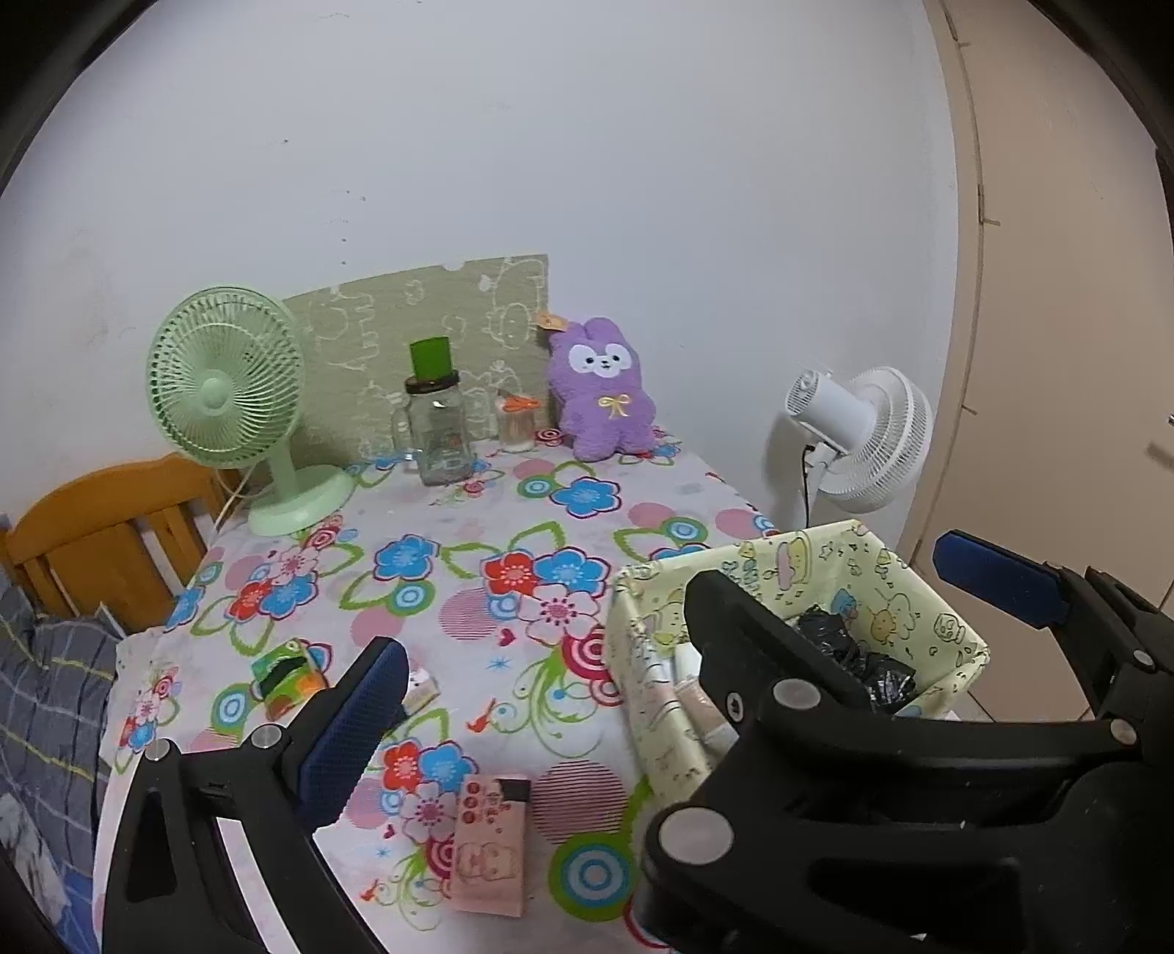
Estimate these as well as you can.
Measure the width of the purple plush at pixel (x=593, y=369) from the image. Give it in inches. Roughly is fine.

It measures about 5 inches.

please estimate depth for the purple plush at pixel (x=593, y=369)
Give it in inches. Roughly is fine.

About 23 inches.

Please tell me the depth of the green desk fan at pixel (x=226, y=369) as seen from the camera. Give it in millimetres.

331 millimetres.

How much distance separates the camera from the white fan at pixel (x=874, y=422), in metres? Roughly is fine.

It's 0.67 metres away.

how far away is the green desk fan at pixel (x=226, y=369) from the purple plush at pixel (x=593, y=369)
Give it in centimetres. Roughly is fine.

Somewhere around 46 centimetres.

